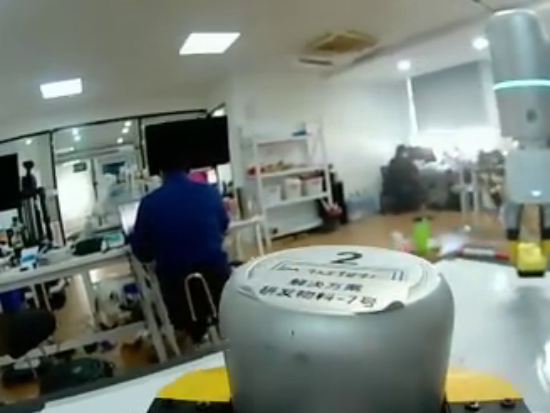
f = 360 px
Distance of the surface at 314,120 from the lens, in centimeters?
544.7
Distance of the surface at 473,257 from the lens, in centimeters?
73.4
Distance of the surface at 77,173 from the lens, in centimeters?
524.7
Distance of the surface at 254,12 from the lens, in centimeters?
318.5
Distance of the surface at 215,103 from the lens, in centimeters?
560.3
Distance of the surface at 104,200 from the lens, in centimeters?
289.4
